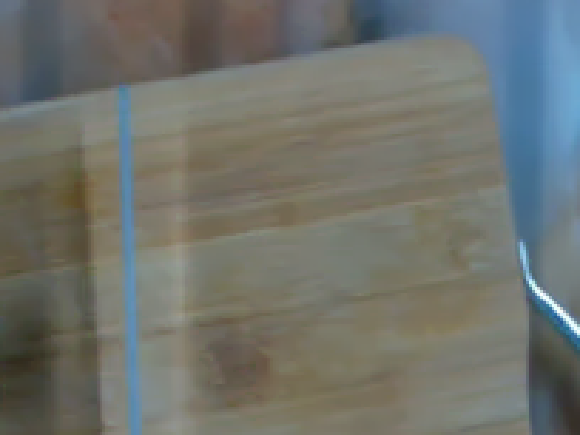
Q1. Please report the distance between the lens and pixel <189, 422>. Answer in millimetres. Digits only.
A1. 302

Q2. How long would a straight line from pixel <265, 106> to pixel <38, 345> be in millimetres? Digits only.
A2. 78

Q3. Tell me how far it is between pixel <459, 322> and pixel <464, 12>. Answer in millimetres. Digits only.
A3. 78

